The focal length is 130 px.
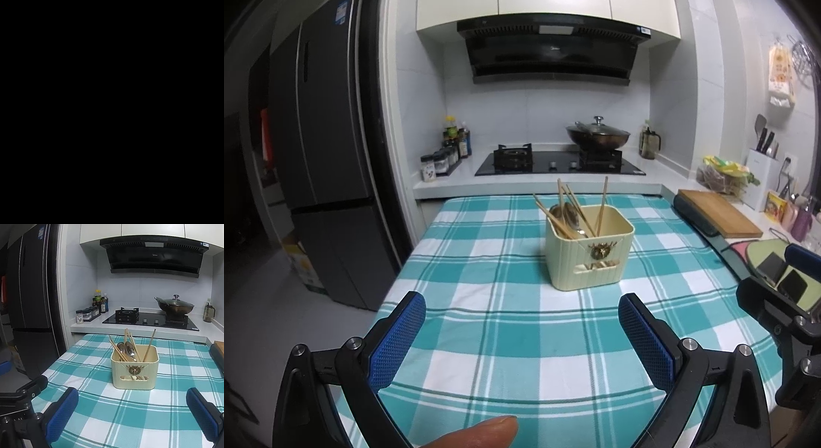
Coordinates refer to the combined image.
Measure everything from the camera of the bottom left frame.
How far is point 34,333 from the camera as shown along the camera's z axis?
1.15m

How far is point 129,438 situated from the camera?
0.27 m

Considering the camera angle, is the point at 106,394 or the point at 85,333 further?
the point at 85,333

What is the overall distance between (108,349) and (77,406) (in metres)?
0.42

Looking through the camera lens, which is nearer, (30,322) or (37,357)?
(30,322)

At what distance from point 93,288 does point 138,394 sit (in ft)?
4.03

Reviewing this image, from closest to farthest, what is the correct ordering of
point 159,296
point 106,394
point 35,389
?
point 35,389, point 106,394, point 159,296

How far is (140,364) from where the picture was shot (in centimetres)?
40.1

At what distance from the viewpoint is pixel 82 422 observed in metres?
0.33

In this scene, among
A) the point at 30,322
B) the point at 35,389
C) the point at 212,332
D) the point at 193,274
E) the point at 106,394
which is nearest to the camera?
the point at 35,389

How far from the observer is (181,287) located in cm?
114.9

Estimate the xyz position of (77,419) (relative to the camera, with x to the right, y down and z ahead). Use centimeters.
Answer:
(-11.9, 25.7, 34.1)

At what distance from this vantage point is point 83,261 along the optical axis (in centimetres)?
108.1

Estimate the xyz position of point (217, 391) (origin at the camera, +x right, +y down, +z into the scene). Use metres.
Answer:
(0.415, 0.213, 0.356)

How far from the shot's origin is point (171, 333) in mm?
795

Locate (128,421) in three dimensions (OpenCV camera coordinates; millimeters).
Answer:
(42, 253, 325)

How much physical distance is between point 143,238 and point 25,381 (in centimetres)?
223.9

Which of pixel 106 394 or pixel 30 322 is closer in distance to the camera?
pixel 106 394

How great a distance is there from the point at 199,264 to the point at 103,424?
1356mm

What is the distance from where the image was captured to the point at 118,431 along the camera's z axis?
296 mm

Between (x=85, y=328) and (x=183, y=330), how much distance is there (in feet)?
2.41

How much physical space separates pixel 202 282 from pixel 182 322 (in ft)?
1.91

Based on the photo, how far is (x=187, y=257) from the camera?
2.854 feet
